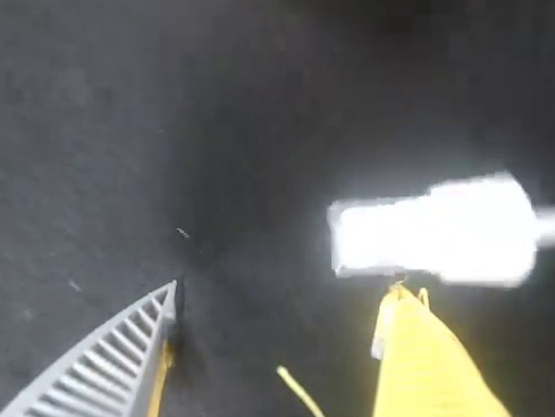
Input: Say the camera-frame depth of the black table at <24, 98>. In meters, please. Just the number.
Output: 0.13
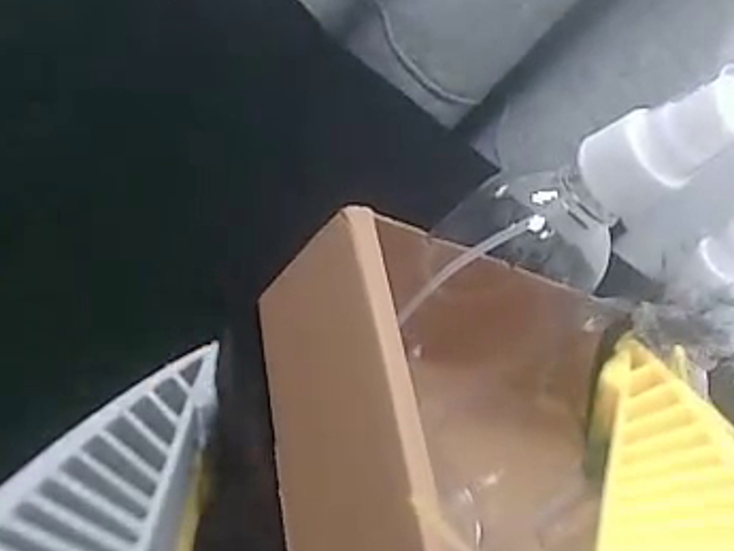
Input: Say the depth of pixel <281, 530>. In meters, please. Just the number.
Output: 0.27
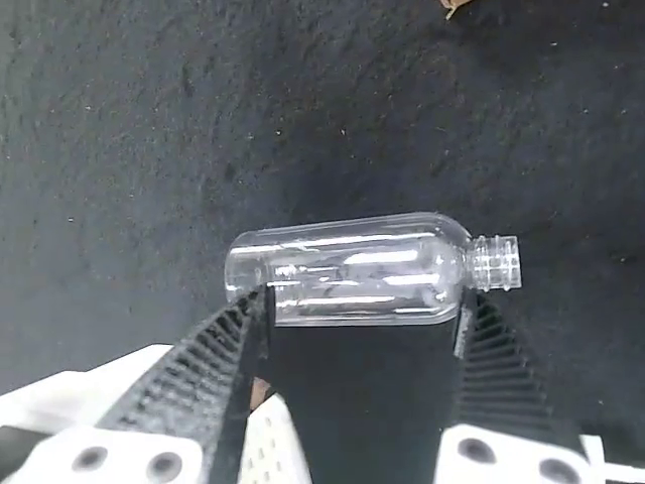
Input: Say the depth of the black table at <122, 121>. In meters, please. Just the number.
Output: 0.26
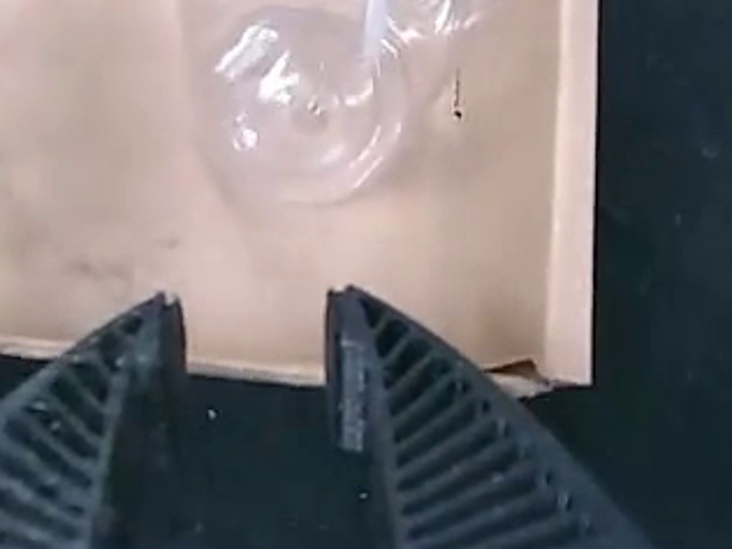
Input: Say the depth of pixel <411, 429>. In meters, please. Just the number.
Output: 0.11
